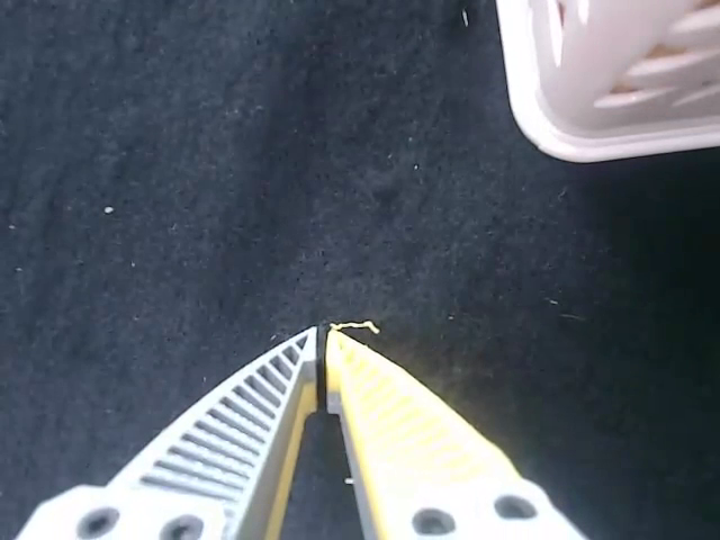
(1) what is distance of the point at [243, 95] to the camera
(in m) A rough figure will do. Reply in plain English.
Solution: The estimated depth of the point at [243, 95] from the camera is 0.15 metres.
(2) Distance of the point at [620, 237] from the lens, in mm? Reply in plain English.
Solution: Along the camera's viewing axis, the point at [620, 237] is 137 millimetres out.
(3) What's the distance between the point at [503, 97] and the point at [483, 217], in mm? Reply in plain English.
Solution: The point at [503, 97] and the point at [483, 217] sit about 34 millimetres from each other.
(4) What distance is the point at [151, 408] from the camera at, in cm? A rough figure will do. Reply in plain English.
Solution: The distance from the camera to the point at [151, 408] is 15 centimetres.
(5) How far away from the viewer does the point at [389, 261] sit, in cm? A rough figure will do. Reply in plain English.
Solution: The point at [389, 261] sits 14 centimetres from the camera.
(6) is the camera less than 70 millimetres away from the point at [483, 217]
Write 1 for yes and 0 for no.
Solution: 0
